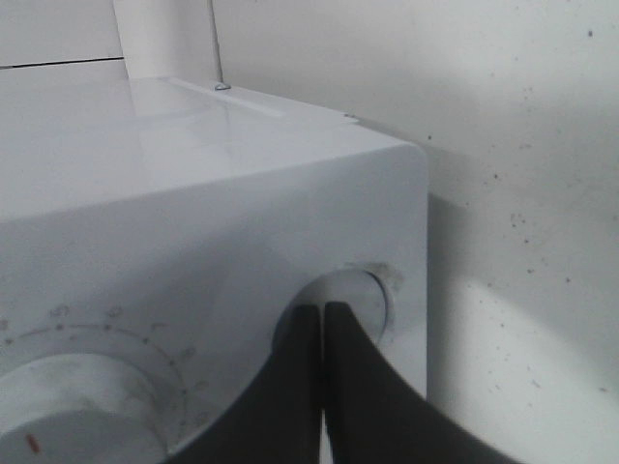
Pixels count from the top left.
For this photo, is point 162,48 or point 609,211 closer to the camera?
Between point 162,48 and point 609,211, the lens is nearest to point 609,211.
